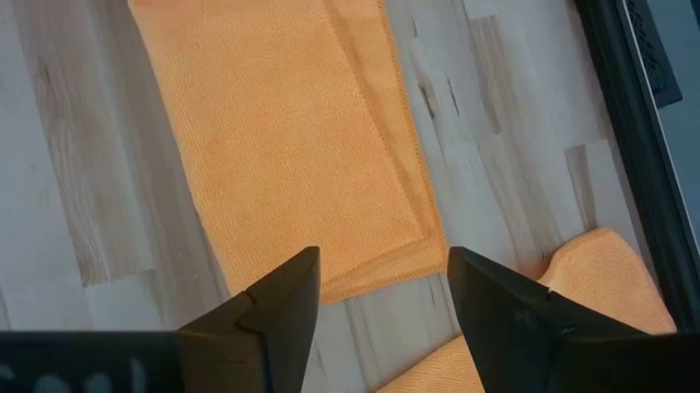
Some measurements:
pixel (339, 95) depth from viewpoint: 25 cm.
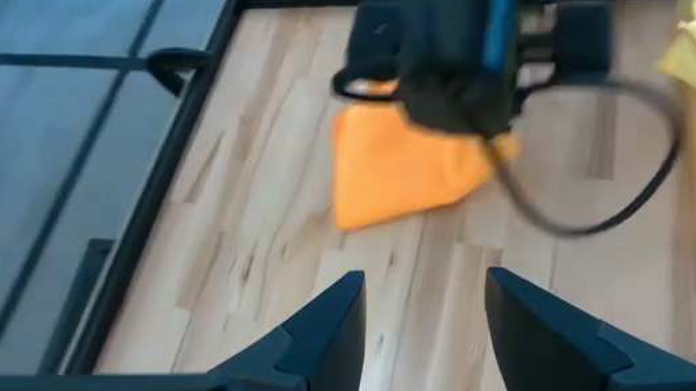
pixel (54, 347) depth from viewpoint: 87 cm.
